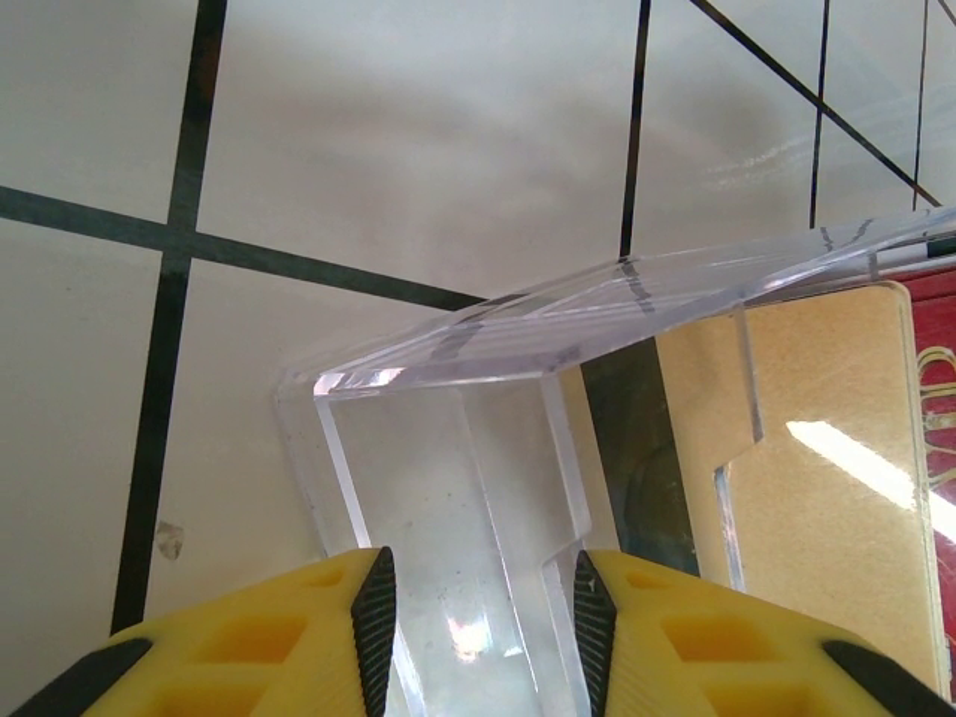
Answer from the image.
Prompt: In the end effector's frame, what displacement reaches the yellow-tan card at (x=816, y=450)? I need it in m.
Response: Right: 0.055 m, up: 0.016 m and forward: 0.012 m.

